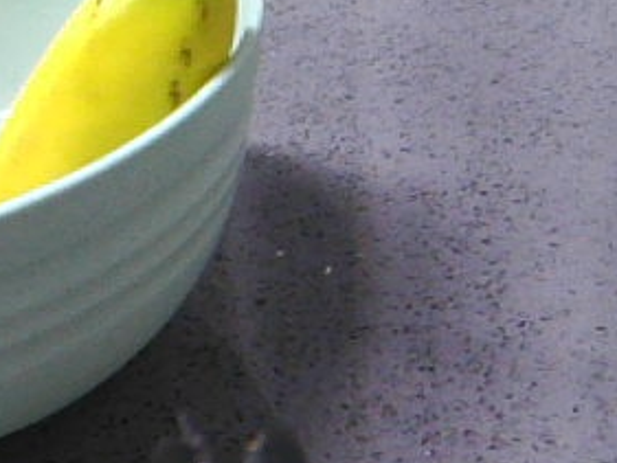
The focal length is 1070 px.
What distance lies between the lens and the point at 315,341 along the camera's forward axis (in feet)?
0.976

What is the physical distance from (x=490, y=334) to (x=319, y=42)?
200 millimetres

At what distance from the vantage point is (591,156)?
368 mm

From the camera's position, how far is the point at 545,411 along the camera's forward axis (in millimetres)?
271

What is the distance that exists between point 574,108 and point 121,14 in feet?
0.726

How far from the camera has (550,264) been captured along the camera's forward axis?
0.320m

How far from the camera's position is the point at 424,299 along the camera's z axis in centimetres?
31.0

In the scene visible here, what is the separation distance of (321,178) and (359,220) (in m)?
0.028

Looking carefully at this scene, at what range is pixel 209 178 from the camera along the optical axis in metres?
0.231

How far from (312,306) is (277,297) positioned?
1.1 centimetres

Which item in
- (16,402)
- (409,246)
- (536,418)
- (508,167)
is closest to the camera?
(16,402)

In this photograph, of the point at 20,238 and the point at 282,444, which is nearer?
the point at 282,444

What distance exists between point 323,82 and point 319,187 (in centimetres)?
7.8

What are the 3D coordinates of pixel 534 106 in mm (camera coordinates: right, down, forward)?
(81, -45, 399)

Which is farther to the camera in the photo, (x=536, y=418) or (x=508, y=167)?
(x=508, y=167)

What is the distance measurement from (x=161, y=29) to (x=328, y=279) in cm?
12.2

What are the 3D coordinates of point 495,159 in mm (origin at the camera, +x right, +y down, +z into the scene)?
(63, -25, 370)

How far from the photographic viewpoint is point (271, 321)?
305 mm

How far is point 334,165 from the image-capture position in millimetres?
374

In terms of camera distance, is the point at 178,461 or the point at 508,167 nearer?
the point at 178,461

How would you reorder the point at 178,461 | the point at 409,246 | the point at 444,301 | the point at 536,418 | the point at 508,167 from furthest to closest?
the point at 508,167 → the point at 409,246 → the point at 444,301 → the point at 536,418 → the point at 178,461

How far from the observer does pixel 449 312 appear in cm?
30.4

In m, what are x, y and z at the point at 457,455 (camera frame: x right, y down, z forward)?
(0.035, 0.053, 0.261)
